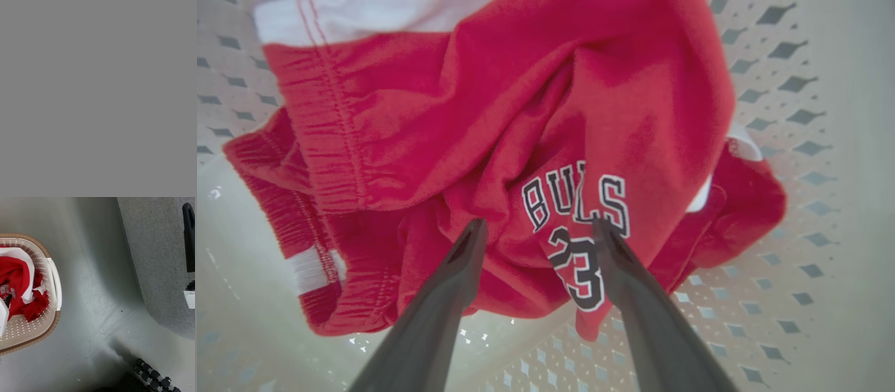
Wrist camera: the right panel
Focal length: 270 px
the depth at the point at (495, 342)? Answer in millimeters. The depth is 166 mm.
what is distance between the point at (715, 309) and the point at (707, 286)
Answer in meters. roughly 0.011 m
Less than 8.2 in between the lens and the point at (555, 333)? Yes.
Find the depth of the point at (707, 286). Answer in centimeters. Maybe 12.5 cm.
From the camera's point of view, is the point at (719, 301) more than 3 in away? Yes.
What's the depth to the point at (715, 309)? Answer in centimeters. Roughly 12.0 cm.
